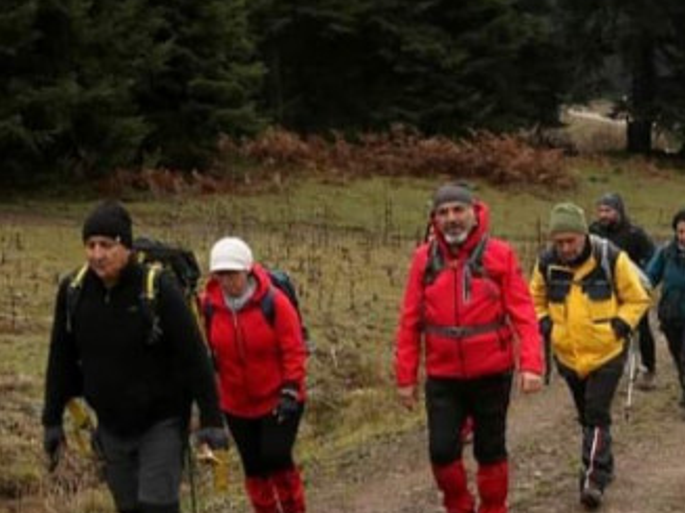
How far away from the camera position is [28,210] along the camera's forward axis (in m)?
21.7

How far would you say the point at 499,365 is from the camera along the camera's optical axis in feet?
23.0

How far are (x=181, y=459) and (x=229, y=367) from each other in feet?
3.33

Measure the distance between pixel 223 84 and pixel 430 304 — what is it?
19.7 m

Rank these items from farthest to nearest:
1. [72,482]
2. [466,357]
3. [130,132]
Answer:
[130,132] → [72,482] → [466,357]

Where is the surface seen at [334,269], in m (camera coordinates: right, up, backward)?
(-0.10, -0.18, -17.67)

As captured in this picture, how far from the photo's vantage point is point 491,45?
36.1m

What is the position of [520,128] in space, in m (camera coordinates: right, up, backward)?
(5.69, 4.08, -38.07)

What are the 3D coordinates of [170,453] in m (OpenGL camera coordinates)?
(-0.87, -1.01, -6.40)

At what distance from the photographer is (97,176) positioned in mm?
24463

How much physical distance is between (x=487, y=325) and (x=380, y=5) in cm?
2856

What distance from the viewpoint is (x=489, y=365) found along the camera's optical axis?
700 cm

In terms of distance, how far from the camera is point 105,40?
23019mm

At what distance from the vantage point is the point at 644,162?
37027mm

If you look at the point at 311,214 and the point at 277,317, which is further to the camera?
the point at 311,214

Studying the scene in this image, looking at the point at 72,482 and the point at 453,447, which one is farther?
the point at 72,482

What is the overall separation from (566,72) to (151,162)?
65.9 ft

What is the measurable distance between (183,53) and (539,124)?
17221 millimetres

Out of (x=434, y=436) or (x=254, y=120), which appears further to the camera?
(x=254, y=120)

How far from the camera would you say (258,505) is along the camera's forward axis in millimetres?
7833

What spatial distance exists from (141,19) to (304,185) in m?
4.80

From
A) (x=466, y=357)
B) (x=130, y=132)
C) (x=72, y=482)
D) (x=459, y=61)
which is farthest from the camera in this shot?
(x=459, y=61)

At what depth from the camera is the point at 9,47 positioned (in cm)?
2142
